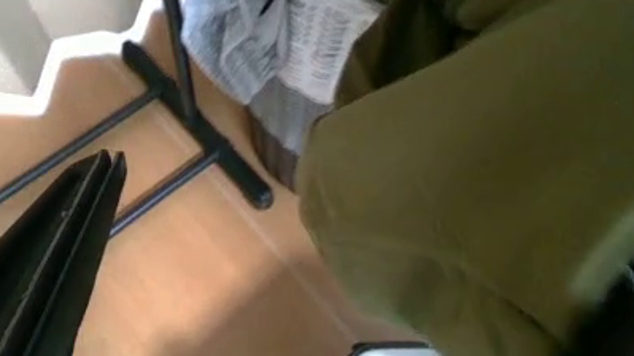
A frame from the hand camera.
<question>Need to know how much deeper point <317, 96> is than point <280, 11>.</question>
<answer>Around 10.6 centimetres deeper.</answer>
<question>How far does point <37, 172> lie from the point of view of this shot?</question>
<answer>Looks like 81.1 centimetres.</answer>
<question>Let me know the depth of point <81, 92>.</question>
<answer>The camera is 88.6 centimetres from point <81, 92>.</answer>
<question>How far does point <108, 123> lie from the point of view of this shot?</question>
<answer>86.0 centimetres or so.</answer>
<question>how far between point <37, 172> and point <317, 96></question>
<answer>Just about 51.8 centimetres.</answer>
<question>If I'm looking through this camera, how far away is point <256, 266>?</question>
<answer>It's roughly 80.3 centimetres from the lens.</answer>
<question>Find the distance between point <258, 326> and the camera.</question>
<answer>Around 77.4 centimetres.</answer>
